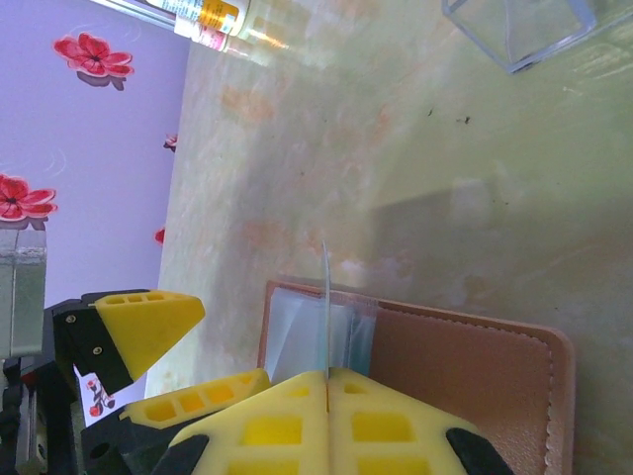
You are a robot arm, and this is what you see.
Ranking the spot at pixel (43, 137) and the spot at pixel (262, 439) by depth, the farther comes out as the spot at pixel (43, 137).
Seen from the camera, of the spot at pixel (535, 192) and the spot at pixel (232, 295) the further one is the spot at pixel (232, 295).
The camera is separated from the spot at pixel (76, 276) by 0.625 m.
